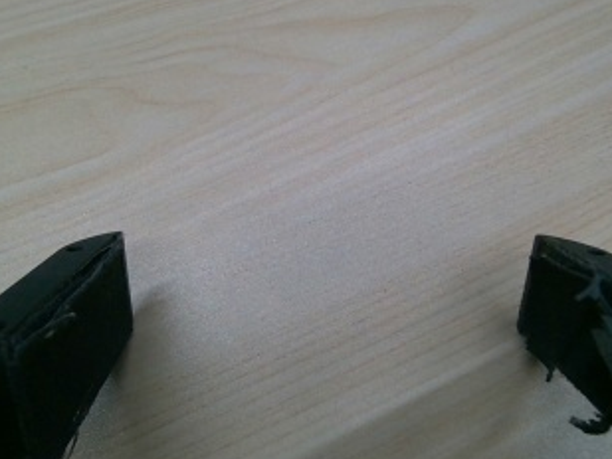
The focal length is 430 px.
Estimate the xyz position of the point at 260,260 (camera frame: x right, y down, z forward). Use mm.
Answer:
(-11, 8, 106)

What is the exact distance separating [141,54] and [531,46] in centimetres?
12.7

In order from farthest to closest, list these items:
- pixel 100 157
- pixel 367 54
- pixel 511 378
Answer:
pixel 367 54, pixel 100 157, pixel 511 378

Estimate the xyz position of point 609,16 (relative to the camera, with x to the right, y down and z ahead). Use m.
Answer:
(0.104, -0.073, 0.151)

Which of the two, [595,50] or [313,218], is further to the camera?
[595,50]

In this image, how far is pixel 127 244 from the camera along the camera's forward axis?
0.349ft

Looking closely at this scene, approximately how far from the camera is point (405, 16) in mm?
148

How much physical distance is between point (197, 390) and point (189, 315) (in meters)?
0.017

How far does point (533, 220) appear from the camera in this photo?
0.114 meters

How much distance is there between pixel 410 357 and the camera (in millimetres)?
97

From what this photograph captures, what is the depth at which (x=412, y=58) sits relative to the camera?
0.457 ft

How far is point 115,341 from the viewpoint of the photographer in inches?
3.24

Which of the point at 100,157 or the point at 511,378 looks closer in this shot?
the point at 511,378

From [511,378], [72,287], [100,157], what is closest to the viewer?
[72,287]

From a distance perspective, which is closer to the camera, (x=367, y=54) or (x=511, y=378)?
(x=511, y=378)

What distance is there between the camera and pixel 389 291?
10.4cm

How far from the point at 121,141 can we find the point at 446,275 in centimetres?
9.6

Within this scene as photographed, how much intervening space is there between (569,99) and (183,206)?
11.9 cm

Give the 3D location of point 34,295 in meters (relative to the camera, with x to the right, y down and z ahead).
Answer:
(-0.042, 0.010, 0.064)

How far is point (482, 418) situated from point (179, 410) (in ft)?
0.211

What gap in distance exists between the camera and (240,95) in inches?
5.12

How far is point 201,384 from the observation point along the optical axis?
0.304 feet

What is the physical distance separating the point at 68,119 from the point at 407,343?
11.3cm
